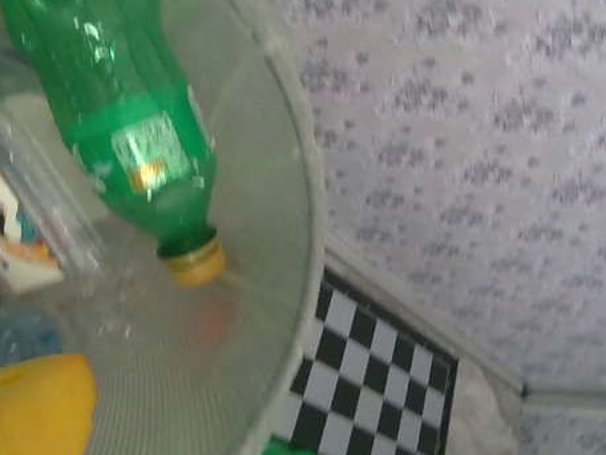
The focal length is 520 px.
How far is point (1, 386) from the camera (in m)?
0.08
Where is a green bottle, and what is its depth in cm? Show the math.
Position in the image: (83, 17)
Opposite edges: (63, 140), (191, 93)
Apparent span = √((191 − 63)² + (140 − 93)²) = 136 px
Real span ≈ 5.8 cm
Distance = focal length × real span / apparent span = 520 × 5.8 / 136 = 22.2 cm
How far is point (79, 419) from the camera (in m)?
0.09
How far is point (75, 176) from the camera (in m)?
0.24
